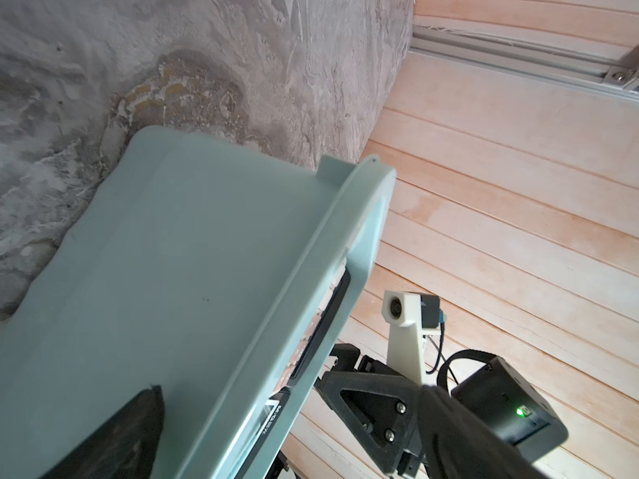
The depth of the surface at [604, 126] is 537 mm.
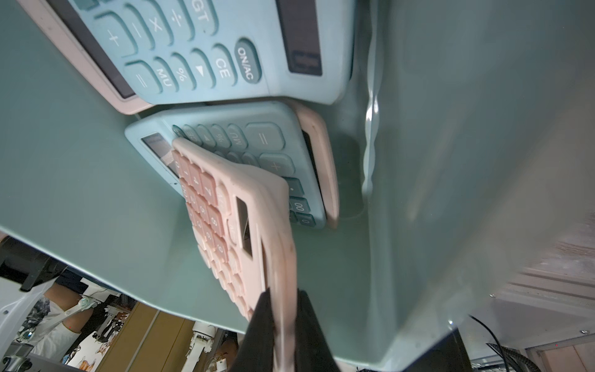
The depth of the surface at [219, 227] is 122 mm.
